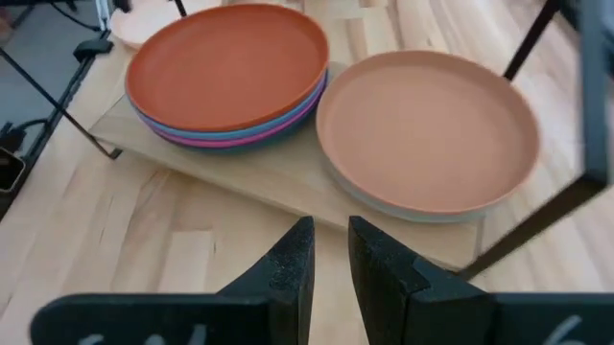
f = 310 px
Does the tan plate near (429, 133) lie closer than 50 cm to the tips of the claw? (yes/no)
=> yes
